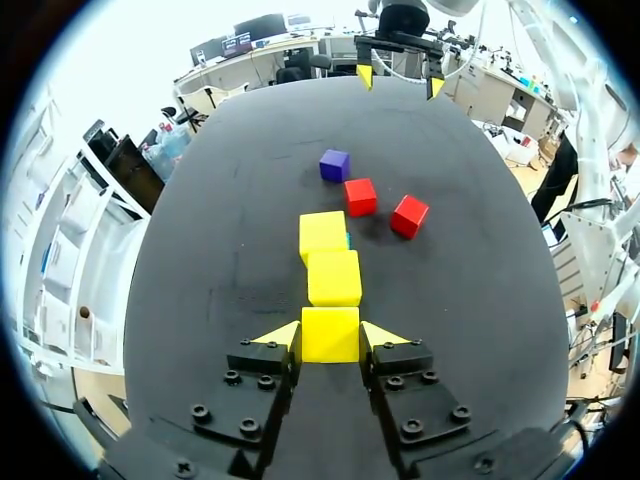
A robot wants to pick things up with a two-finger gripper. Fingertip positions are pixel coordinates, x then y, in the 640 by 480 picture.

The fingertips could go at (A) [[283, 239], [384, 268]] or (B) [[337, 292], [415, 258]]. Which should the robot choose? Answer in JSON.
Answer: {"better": "A", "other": "finger_hits_object"}

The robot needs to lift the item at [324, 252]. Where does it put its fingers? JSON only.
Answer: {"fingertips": [[293, 276], [368, 261]]}

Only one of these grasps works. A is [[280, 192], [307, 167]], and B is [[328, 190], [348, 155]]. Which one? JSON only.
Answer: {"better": "B", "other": "misses"}

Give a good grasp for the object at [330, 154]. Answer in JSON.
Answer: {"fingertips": [[317, 166], [354, 175]]}

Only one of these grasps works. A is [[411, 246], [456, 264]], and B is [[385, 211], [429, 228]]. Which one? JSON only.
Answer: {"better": "B", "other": "misses"}

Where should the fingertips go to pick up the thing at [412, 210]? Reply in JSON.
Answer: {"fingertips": [[388, 209], [426, 232]]}

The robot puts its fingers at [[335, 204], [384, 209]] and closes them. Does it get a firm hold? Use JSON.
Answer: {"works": true}

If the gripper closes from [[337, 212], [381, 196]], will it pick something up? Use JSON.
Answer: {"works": true}

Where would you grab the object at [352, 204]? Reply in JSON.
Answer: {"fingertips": [[338, 205], [380, 198]]}

